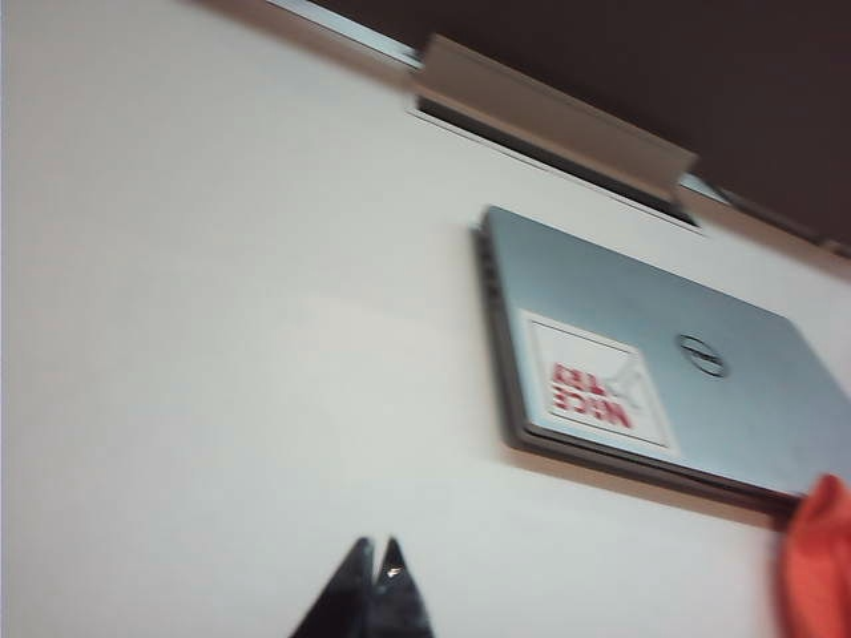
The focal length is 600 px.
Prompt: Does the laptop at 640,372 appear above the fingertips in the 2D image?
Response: Yes

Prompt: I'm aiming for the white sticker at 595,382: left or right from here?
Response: Right

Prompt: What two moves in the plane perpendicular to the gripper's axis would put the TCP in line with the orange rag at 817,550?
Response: 219 mm right / 195 mm down

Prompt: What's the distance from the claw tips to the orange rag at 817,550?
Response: 339 mm

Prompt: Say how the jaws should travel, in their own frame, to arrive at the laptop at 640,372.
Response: 134 mm right / 133 mm down / 253 mm forward

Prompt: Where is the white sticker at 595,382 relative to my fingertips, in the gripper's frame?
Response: 99 mm right / 121 mm down / 225 mm forward

